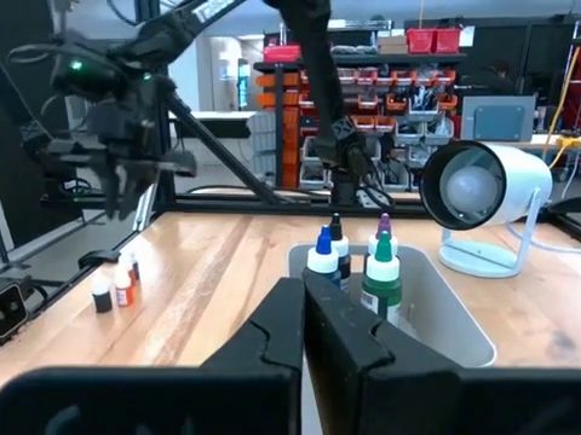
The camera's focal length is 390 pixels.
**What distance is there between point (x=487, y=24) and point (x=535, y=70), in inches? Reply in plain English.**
Straight line: 24.5 inches.

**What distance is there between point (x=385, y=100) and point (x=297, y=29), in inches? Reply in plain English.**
Straight line: 68.7 inches.

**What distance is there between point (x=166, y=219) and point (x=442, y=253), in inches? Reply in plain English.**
Straight line: 19.3 inches.

